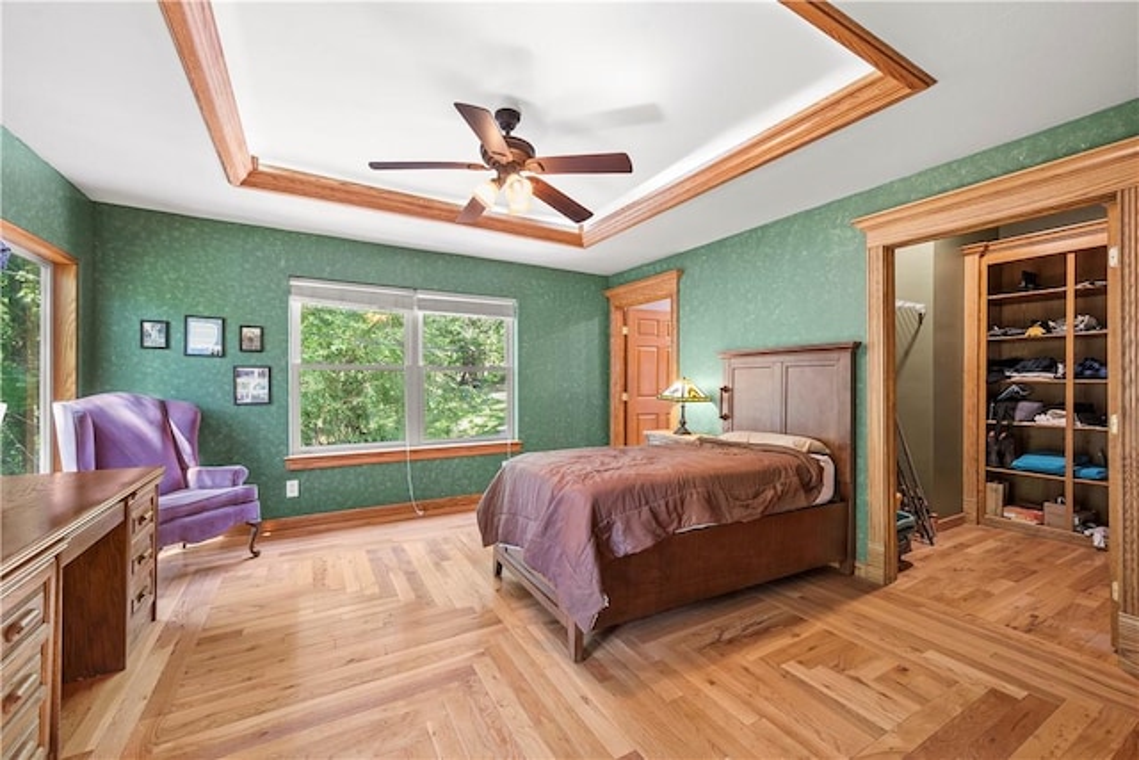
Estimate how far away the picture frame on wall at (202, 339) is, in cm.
359.4
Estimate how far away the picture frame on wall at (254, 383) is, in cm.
373.8
